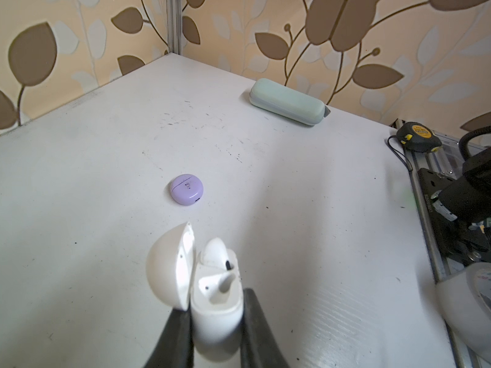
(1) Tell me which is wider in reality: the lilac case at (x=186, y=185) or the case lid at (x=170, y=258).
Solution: the lilac case
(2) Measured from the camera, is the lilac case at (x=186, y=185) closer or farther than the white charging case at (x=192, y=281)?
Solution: farther
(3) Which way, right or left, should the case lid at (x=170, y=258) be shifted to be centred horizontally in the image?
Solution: right
